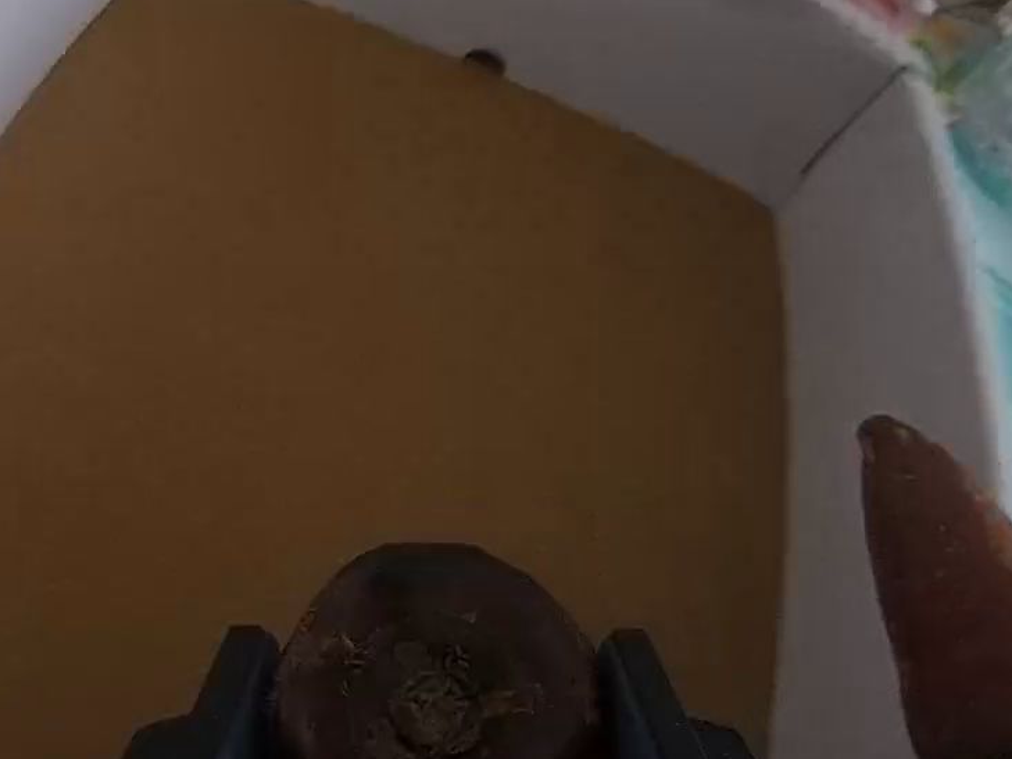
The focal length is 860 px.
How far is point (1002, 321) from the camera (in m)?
0.406
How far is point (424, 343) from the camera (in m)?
0.255
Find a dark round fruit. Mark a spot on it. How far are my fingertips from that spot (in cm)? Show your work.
Where the fingertips would meet: at (431, 651), depth ≈ 13.1 cm
Dark round fruit: at (436, 718), depth ≈ 8.7 cm
Ahead = object depth - fingertip depth = 8.7 - 13.1 = -4.4 cm
Right of the fingertips ≈ 0.1 cm
Down from the fingertips ≈ -0.4 cm
Distance = √(ahead² + right² + down²) = √((-4.4)² + 0.1² + (-0.4)²) = 4.4 cm
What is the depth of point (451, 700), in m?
0.088
